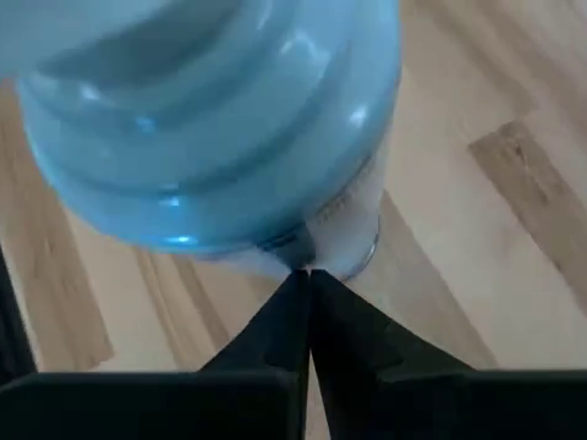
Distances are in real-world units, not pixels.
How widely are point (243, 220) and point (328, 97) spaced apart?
2.4 centimetres

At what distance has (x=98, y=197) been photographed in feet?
0.222

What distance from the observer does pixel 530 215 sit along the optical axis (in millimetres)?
200

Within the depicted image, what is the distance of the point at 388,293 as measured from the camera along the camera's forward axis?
8.09 inches

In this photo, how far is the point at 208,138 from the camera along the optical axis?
5.9 centimetres

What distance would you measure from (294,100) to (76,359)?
241 mm

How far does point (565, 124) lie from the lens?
0.205 meters

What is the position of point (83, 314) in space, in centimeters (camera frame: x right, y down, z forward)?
(-13.0, 5.9, 23.9)

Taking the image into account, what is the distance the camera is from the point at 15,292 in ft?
0.820

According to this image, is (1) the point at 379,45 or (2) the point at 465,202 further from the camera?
(2) the point at 465,202

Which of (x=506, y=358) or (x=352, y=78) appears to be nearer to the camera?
(x=352, y=78)

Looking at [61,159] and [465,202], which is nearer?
[61,159]

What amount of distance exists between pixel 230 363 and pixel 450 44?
22.6 centimetres

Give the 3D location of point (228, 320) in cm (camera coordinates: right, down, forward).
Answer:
(-3.7, 5.6, 22.0)

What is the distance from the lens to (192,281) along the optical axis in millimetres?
229

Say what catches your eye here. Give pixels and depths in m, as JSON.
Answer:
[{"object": "bottle", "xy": [217, 122], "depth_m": 0.059}]

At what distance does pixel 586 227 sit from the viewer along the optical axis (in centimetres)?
19.4

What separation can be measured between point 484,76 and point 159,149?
21.0 cm
